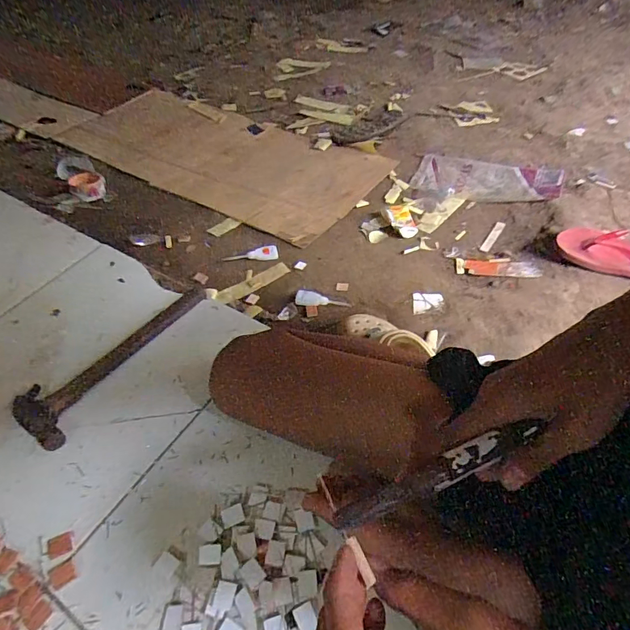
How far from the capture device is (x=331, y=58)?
67.92 inches

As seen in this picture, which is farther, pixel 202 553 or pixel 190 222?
pixel 190 222

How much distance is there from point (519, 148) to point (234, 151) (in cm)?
83.8

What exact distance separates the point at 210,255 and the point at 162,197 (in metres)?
0.31

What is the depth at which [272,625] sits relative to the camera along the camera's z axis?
0.43m

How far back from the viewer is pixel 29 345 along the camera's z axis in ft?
2.20

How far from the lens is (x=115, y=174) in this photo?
1189 mm

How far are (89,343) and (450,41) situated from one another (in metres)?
1.81

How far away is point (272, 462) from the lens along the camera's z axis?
0.53 metres

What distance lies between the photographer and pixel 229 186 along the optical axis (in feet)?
3.87

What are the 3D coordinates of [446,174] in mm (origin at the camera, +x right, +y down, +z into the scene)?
(358, -382, 1150)

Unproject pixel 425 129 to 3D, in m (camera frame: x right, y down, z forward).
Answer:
(0.346, -0.583, 1.324)

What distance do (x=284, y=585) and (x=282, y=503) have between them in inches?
3.16

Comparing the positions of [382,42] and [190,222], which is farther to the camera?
[382,42]

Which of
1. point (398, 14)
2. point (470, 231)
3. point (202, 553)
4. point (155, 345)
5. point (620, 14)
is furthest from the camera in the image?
point (398, 14)

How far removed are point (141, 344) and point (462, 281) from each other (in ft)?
2.04

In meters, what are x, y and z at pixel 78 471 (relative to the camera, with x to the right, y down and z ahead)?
(-0.289, 0.190, 0.543)

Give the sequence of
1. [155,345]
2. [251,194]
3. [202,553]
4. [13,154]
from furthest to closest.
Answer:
[13,154] → [251,194] → [155,345] → [202,553]

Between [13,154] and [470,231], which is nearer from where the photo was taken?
[470,231]

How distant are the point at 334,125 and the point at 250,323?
0.94 m

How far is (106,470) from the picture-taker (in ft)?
1.78

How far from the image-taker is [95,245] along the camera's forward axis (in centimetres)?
81.2

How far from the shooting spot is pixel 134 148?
136.0 centimetres
